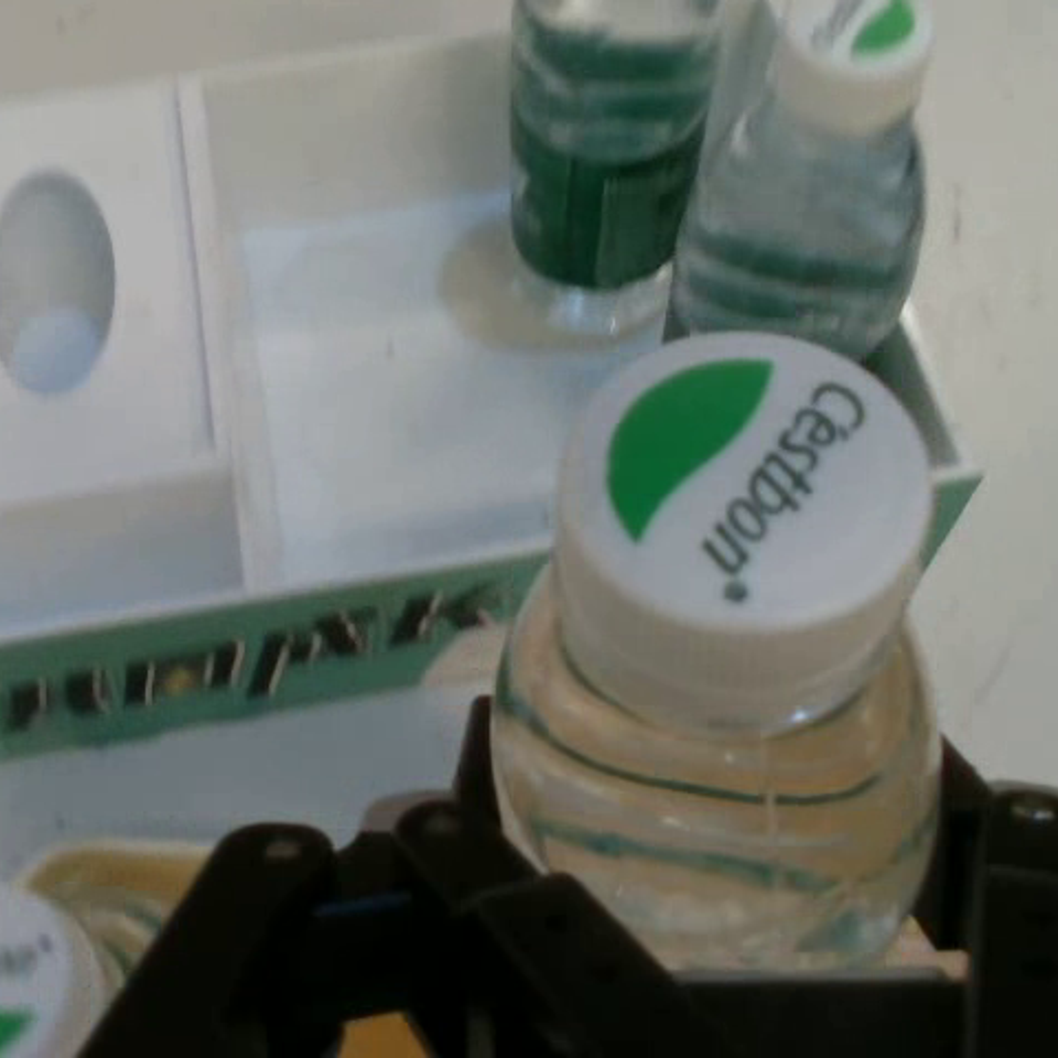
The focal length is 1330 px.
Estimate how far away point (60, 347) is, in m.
0.482
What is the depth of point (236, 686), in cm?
39.4
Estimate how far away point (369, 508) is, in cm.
44.8
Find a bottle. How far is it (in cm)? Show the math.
Position in the image: (803, 225)
Endpoints: (708, 158), (923, 184)
Span in the image = √((923 − 708)² + (184 − 158)²) = 217 px
Physical span ≈ 5.1 cm
Depth = focal length × physical span / span in the image = 1330 × 5.1 / 217 = 31.3 cm
